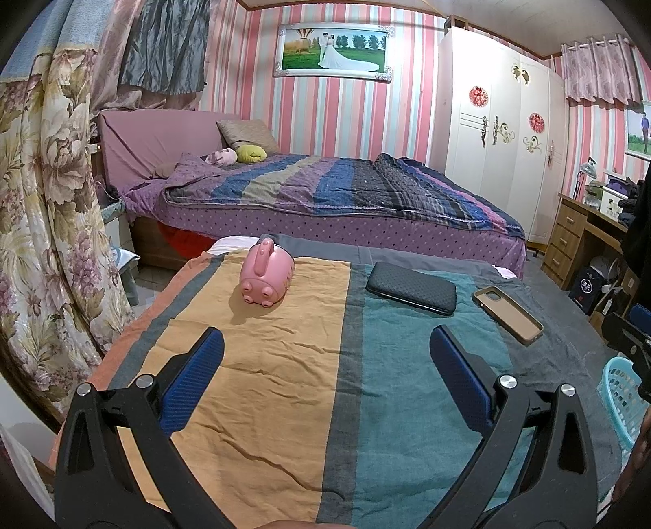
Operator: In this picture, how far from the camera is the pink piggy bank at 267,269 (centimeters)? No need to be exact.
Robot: 34
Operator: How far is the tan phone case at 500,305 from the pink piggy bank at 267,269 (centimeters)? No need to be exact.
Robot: 40
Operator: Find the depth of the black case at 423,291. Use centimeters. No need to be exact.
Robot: 38
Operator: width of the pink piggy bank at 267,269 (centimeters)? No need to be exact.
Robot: 7
